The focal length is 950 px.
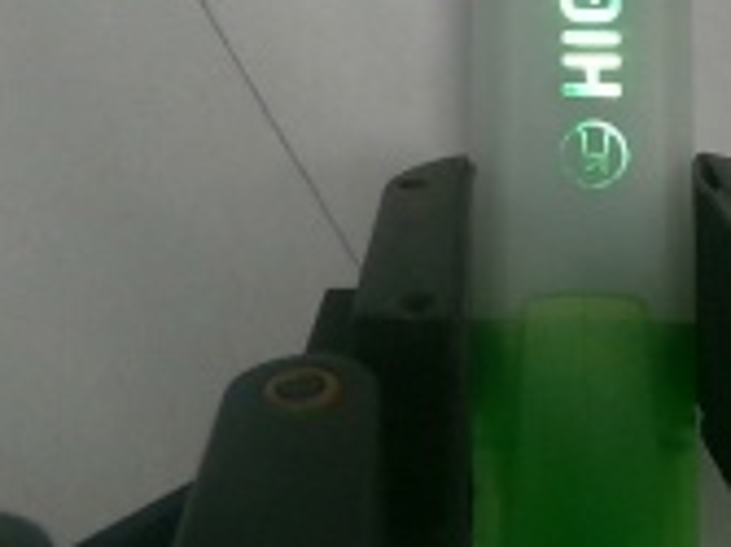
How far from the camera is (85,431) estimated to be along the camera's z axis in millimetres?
115

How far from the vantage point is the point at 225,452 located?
65 mm

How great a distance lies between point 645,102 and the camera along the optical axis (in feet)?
0.268

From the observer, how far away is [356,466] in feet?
0.207

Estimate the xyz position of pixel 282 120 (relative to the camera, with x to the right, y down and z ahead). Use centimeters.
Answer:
(-1.0, -1.8, 11.5)

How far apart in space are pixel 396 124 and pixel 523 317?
0.132 feet

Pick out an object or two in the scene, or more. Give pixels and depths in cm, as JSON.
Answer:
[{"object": "marker", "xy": [584, 98], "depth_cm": 8.2}]

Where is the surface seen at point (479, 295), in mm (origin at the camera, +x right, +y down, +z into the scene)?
(10, 2, 84)

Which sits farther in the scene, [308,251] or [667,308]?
[308,251]

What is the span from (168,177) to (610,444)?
6.3cm

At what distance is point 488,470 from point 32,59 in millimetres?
77

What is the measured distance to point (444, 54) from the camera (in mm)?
113

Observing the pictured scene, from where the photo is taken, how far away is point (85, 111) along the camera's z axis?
11.9 cm

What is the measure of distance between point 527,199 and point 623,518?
1.09 inches

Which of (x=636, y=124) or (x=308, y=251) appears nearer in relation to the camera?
(x=636, y=124)

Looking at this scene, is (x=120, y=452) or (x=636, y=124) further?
(x=120, y=452)

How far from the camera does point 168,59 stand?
0.118 meters

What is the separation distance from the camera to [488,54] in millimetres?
87
